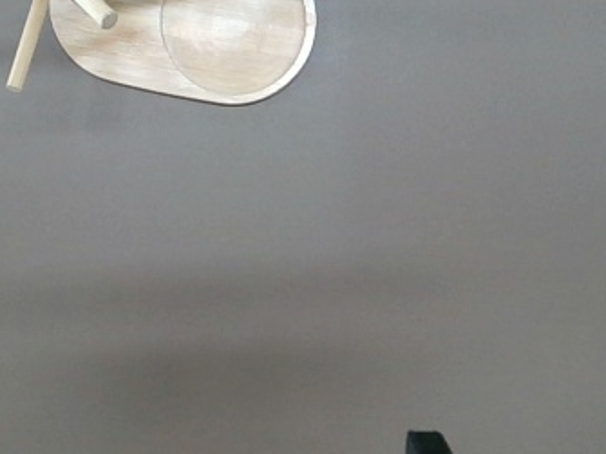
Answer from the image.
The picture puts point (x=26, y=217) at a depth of 23 in.
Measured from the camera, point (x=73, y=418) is 24 in away.
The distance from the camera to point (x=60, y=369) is 23 in.
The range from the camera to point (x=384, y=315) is 24 in.
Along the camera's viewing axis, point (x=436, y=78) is 23 in out.
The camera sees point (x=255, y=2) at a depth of 22 in.
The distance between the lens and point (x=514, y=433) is 25 in.
